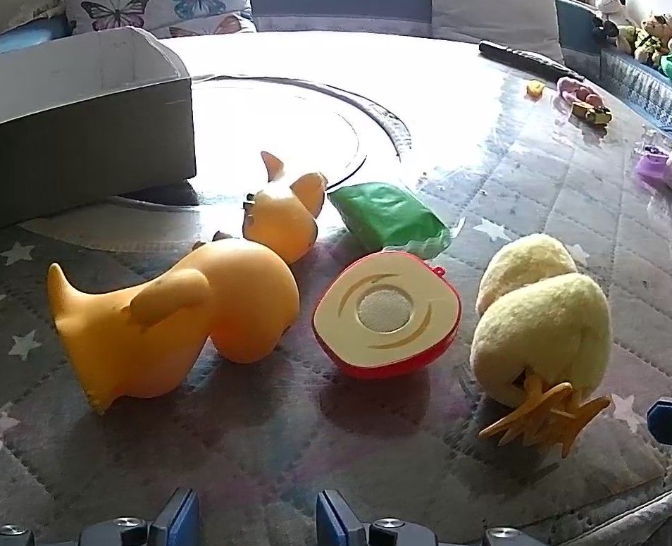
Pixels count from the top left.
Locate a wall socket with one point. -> Not in this picture
20in: is the green packet farther than that from the camera? True or false? -> False
Which of these is closer to the viewer: the surface at (651, 534) or the surface at (298, 20)? -> The surface at (651, 534)
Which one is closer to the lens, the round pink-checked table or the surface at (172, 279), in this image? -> No round pink-checked table visible
